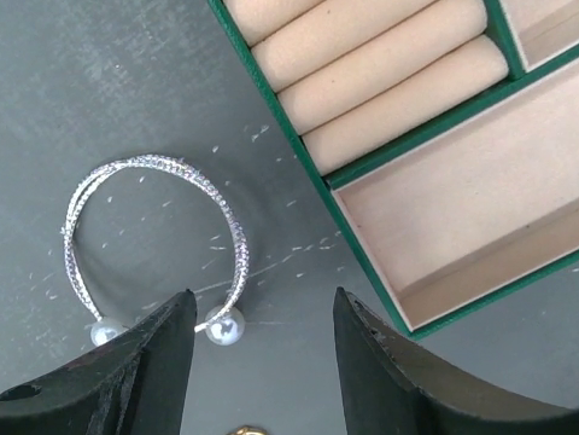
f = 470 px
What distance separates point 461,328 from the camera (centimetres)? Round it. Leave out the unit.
20
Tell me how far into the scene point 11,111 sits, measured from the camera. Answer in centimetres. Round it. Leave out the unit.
16
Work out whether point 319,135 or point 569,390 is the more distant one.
point 569,390
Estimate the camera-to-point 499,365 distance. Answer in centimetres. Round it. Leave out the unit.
21
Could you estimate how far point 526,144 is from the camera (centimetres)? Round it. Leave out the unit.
17
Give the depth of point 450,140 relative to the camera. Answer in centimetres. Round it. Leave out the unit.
17
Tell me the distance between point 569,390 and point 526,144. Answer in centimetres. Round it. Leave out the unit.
12
